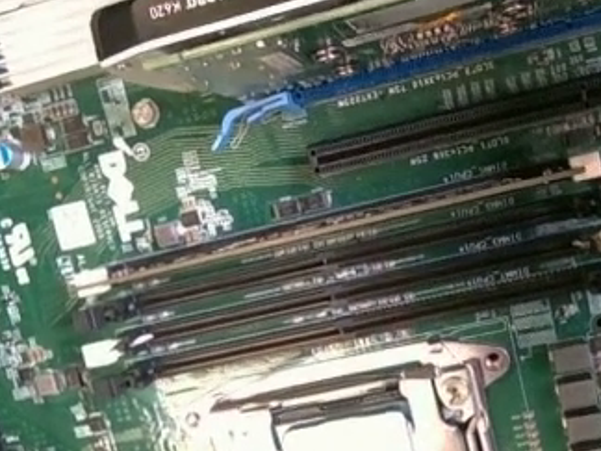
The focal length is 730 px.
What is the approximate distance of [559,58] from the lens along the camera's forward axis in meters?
0.197

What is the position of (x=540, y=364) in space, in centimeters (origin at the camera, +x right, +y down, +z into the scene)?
(7.0, 4.0, 20.4)

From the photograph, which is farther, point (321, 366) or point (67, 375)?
point (67, 375)

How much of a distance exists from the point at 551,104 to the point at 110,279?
130mm

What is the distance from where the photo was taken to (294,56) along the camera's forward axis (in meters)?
0.161

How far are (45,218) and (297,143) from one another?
8.3 cm

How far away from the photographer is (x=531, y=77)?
7.83 inches

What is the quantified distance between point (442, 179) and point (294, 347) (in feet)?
0.218

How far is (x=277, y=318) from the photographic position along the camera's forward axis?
21.9 centimetres

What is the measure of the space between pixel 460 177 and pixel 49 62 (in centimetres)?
12.0

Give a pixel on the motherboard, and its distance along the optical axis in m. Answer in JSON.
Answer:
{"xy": [405, 119], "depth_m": 0.208}

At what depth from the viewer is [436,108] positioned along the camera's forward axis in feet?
0.675

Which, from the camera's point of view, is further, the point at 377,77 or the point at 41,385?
the point at 41,385

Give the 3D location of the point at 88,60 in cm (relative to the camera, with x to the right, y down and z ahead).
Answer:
(-5.9, -4.6, 21.7)

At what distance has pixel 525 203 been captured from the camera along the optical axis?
0.201m

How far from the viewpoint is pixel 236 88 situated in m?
0.182

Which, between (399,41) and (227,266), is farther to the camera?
(227,266)

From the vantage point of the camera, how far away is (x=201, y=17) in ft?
0.477
